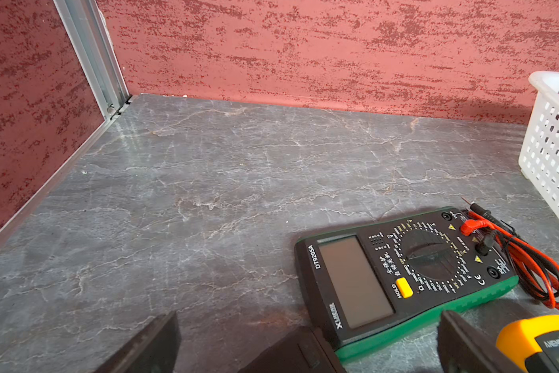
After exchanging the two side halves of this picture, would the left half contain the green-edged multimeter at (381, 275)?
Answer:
yes
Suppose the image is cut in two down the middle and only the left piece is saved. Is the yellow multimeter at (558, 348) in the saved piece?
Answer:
no
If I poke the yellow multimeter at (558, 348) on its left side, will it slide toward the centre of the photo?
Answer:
no
